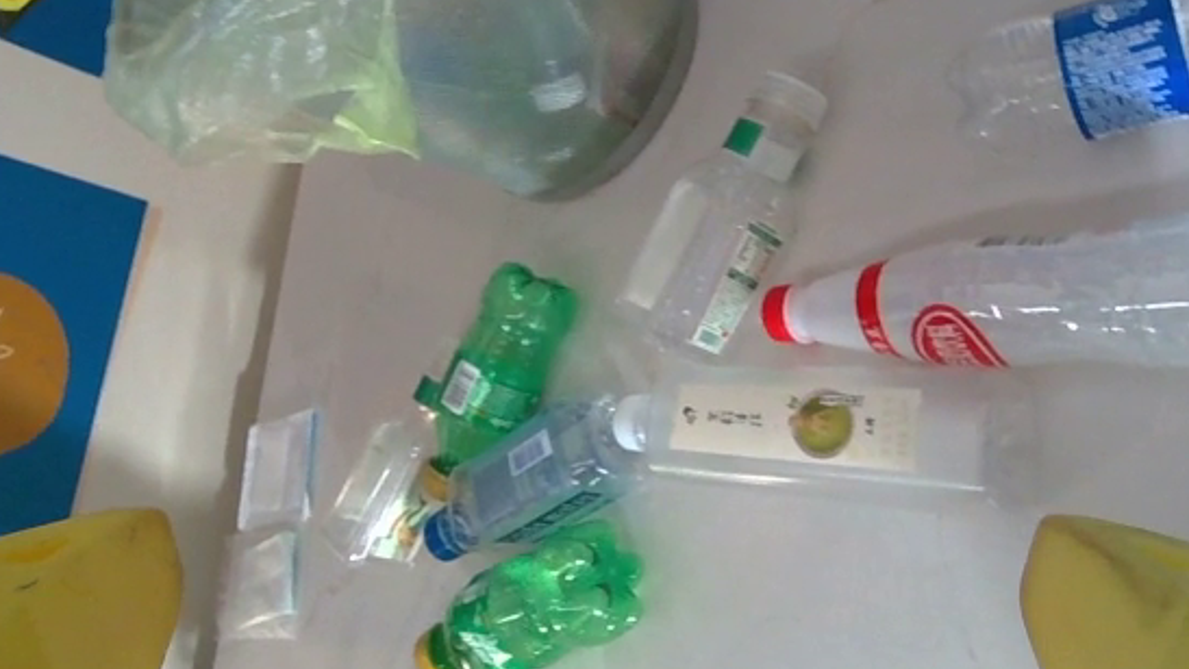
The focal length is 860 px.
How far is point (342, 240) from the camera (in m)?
0.82
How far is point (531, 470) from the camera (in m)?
0.48
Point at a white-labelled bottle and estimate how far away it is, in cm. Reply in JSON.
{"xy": [1166, 292], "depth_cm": 29.2}
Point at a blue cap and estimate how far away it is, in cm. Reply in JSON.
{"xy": [446, 544], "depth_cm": 53.2}
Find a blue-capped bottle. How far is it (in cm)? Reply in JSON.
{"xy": [1185, 44], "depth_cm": 31.4}
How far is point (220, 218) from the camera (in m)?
0.91
